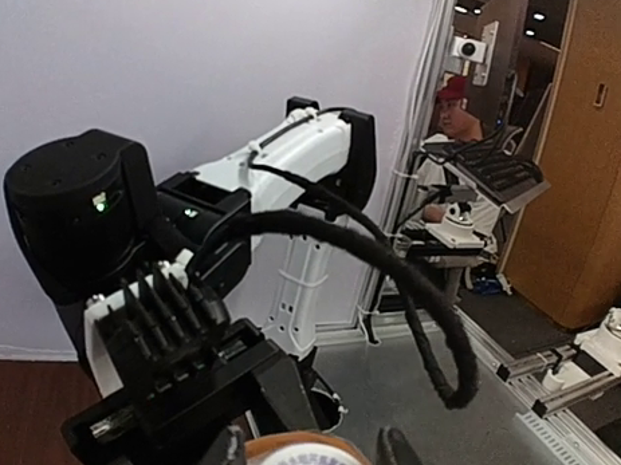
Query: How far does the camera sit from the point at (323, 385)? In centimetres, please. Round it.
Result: Its depth is about 72 centimetres.
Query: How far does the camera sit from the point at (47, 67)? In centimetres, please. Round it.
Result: Its depth is about 52 centimetres.
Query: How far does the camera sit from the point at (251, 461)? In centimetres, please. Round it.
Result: Its depth is about 9 centimetres.
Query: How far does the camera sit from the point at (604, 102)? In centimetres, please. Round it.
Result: Its depth is about 221 centimetres.
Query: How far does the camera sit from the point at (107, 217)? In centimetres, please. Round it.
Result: Its depth is about 19 centimetres.
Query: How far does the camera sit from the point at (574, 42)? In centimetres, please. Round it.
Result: Its depth is about 235 centimetres.
